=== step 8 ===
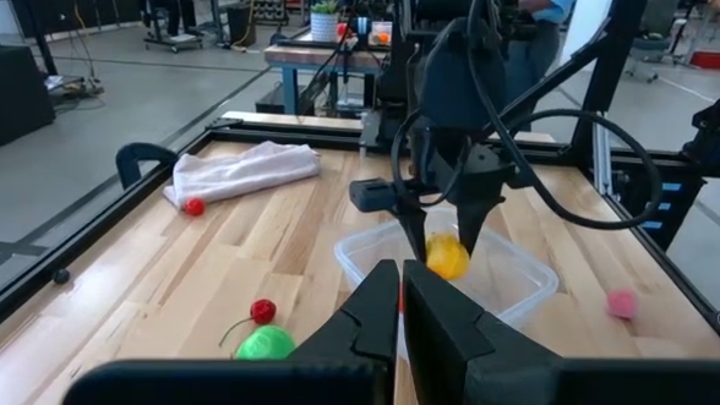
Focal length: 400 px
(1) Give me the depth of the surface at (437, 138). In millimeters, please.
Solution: 349
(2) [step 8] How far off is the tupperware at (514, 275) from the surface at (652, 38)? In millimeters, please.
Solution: 5667
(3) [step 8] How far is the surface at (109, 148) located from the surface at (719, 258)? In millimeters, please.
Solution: 3871
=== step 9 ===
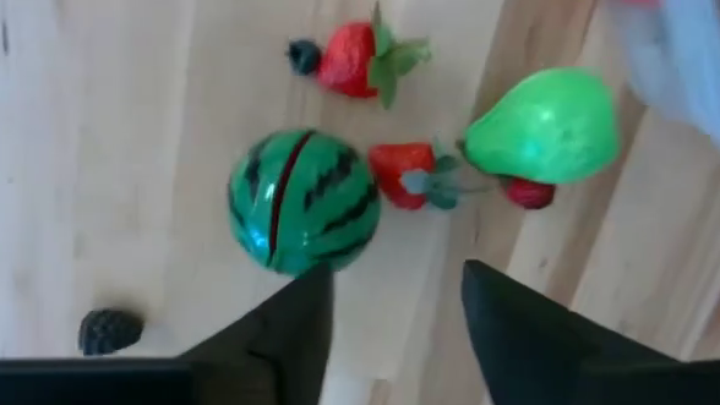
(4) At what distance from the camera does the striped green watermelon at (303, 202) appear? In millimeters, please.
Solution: 129
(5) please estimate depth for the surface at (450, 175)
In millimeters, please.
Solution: 170
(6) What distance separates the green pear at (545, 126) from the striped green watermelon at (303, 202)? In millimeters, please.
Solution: 101
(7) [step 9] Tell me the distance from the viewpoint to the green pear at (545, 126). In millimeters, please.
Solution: 156
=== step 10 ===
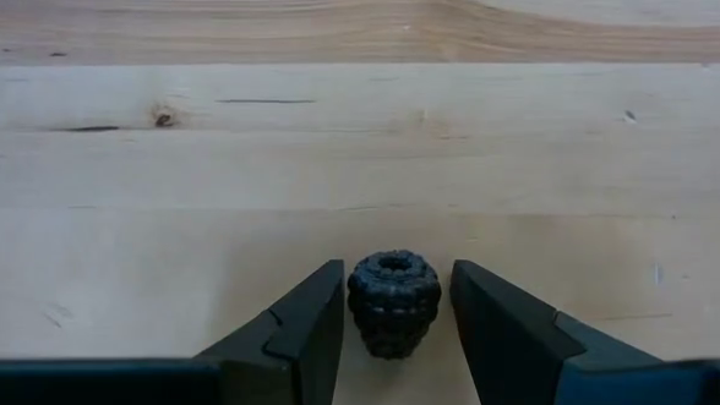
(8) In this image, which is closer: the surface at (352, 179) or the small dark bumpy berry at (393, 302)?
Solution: small dark bumpy berry at (393, 302)
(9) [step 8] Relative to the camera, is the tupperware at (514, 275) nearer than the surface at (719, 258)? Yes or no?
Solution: yes
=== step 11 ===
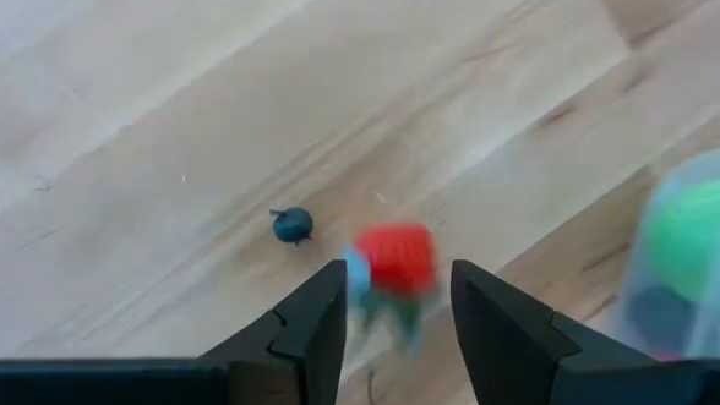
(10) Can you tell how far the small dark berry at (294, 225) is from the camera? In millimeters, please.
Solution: 152
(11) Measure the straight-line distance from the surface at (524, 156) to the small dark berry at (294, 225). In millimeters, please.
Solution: 101
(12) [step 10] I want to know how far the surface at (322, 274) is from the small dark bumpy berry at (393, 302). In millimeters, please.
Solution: 18
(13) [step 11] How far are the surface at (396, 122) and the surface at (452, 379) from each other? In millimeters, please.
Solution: 114
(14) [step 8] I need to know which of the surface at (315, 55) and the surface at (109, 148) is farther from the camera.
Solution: surface at (109, 148)
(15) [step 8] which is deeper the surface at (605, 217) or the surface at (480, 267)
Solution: surface at (605, 217)
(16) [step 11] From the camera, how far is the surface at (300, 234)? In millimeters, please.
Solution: 154
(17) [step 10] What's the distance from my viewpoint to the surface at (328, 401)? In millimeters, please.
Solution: 84
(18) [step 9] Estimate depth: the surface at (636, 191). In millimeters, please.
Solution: 208
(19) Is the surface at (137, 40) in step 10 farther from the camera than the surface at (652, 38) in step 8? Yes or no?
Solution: no
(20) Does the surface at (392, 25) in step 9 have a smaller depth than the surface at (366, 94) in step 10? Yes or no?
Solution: no
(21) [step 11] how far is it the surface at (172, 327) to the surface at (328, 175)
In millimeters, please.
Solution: 89
